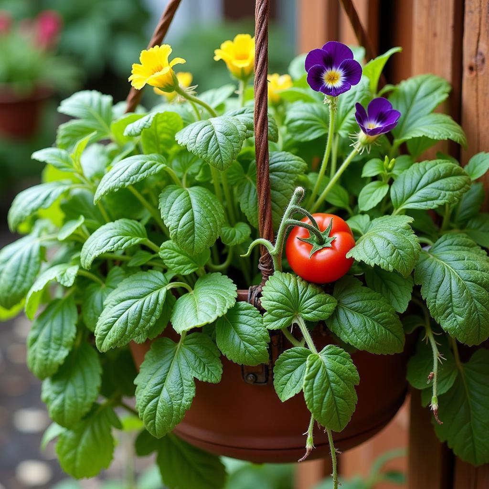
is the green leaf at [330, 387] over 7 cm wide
No
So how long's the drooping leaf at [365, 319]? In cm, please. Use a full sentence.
In real life, the drooping leaf at [365, 319] is about 8.2 cm long.
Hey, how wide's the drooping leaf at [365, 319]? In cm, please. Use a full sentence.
The width across the drooping leaf at [365, 319] works out to 5.2 cm.
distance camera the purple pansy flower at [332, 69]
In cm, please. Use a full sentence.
By my estimate, the purple pansy flower at [332, 69] is 86.0 cm from the camera.
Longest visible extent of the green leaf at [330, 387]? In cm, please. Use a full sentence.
The overall length of the green leaf at [330, 387] works out to 7.3 cm.
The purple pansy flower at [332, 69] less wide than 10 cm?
Yes
